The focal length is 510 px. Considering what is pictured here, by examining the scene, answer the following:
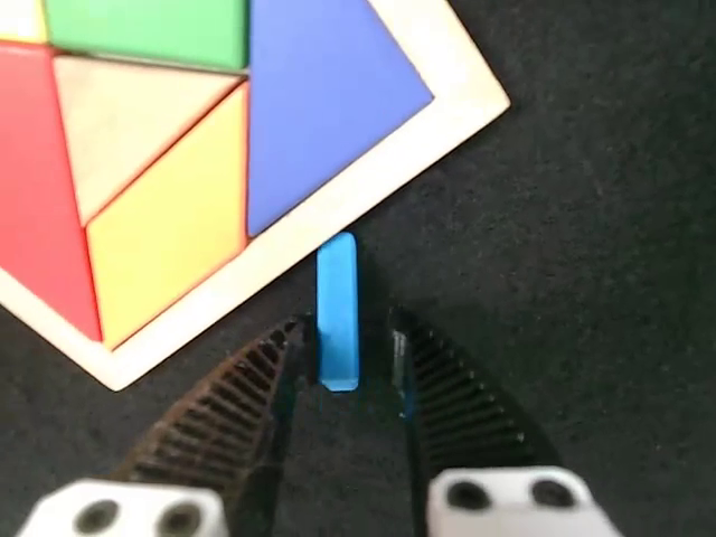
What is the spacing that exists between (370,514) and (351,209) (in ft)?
0.361

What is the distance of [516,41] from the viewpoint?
0.330ft

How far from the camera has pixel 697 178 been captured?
0.112 metres

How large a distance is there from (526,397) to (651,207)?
60 mm

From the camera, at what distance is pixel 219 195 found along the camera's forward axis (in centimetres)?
11.1

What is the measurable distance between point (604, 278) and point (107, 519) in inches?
4.51

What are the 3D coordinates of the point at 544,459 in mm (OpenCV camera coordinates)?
(32, 33, 84)

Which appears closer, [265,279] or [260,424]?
[260,424]

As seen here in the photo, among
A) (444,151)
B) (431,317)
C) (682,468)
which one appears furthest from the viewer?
(682,468)

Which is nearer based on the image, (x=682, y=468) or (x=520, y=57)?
(x=520, y=57)

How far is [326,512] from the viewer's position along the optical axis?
0.168m

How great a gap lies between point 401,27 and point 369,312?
68 millimetres

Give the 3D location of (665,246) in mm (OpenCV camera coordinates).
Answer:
(74, -3, 120)

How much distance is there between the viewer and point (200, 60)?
0.330 feet

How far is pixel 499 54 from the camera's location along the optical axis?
0.102m

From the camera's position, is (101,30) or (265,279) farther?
(265,279)

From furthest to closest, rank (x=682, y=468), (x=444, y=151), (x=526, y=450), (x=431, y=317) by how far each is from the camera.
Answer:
(x=682, y=468), (x=431, y=317), (x=444, y=151), (x=526, y=450)

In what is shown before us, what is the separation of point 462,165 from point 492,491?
0.218ft

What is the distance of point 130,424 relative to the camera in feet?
0.502

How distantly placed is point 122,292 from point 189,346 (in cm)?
2.4

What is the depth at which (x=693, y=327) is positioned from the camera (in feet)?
0.429

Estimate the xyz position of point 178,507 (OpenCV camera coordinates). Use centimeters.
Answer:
(-2.5, 3.6, 7.5)

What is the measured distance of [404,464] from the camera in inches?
6.17
